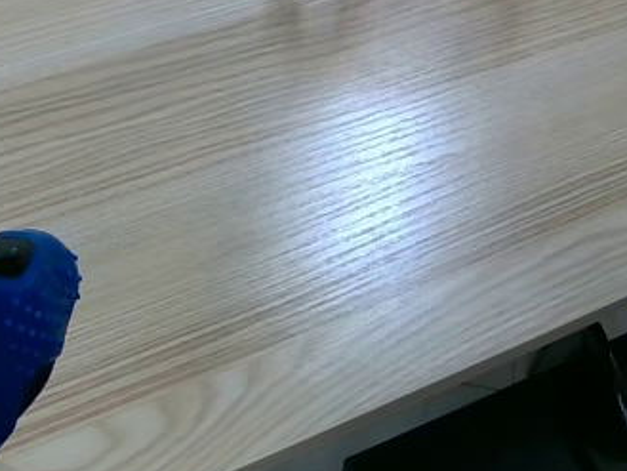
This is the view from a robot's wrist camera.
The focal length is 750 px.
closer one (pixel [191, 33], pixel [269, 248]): pixel [269, 248]
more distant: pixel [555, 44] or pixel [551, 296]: pixel [555, 44]
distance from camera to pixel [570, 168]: 32 cm
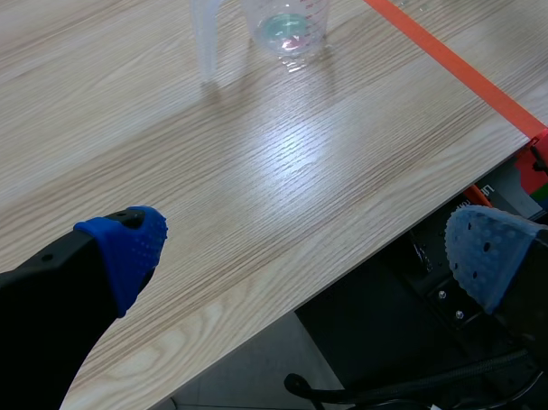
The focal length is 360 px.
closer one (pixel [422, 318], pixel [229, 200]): pixel [229, 200]
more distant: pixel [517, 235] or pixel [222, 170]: pixel [222, 170]
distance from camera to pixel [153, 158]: 30 cm
